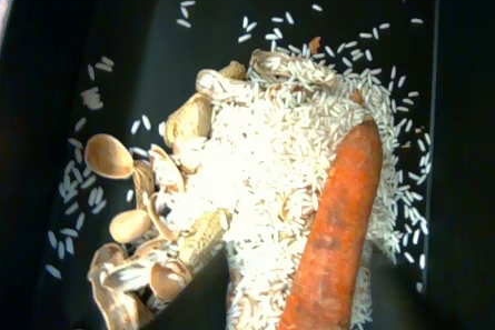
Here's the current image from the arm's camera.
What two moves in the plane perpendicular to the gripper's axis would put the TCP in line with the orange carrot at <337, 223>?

0.6 in to the right; 0.9 in down

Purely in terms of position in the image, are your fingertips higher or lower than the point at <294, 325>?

Higher

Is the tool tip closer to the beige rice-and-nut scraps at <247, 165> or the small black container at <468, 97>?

The beige rice-and-nut scraps

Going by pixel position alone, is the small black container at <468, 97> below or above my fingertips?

Above

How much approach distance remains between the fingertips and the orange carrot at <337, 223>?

1.6 in

